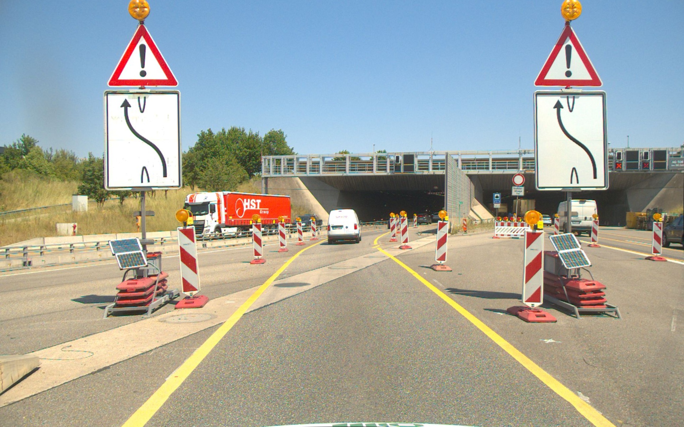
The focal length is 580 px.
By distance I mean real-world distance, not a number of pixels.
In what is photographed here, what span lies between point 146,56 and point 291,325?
5.20 meters

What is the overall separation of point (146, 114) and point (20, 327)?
373 cm

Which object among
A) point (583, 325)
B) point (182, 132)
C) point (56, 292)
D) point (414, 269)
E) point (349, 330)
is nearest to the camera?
point (349, 330)

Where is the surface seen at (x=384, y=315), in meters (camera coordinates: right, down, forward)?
(0.54, 1.47, 8.42)

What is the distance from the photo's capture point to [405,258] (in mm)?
18632

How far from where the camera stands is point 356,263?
655 inches

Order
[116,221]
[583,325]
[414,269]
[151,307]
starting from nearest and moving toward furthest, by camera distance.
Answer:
[583,325] < [151,307] < [414,269] < [116,221]

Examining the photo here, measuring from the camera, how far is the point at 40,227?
45.5 m

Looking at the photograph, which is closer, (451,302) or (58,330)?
(58,330)

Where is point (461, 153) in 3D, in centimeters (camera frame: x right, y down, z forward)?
(1448, -681, 7297)

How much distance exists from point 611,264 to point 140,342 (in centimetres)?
1449

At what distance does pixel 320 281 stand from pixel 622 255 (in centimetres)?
1331

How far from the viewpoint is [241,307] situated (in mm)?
8943

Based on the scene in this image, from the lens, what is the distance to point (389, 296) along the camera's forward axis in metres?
10.3

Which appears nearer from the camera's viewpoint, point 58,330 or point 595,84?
point 58,330

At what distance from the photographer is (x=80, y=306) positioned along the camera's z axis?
32.9ft

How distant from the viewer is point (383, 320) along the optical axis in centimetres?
801

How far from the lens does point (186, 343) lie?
6570 millimetres

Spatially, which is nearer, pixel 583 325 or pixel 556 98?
pixel 583 325

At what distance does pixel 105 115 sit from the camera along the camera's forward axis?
9676mm

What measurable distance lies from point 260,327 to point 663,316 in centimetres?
600

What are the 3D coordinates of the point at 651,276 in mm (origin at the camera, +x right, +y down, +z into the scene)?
(7408, 1540, 14014)

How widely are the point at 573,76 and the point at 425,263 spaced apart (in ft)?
25.5
